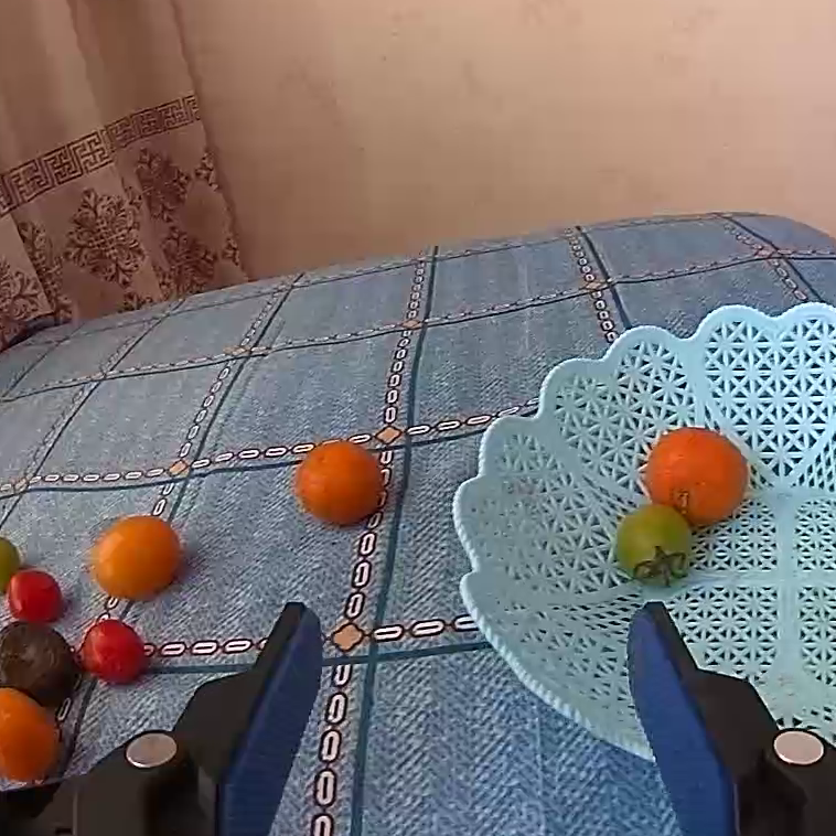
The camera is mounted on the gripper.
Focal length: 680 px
The width of the small green tomato at 651,539 is 3cm.
